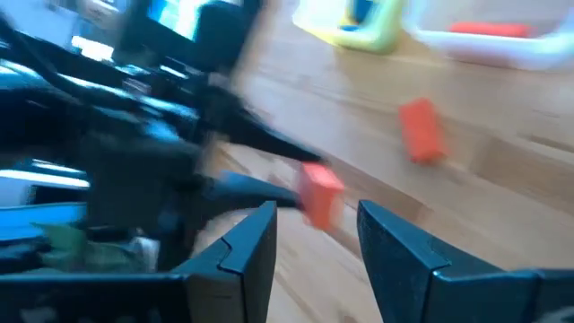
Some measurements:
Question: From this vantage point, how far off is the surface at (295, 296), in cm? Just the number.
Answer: 37.0

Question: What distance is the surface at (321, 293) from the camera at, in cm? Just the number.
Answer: 34.5

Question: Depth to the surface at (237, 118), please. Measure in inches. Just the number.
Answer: 7.8

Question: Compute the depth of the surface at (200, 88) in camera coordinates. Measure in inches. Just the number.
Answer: 7.2

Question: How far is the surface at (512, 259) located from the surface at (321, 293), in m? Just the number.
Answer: 0.198

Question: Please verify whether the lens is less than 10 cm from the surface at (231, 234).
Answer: Yep

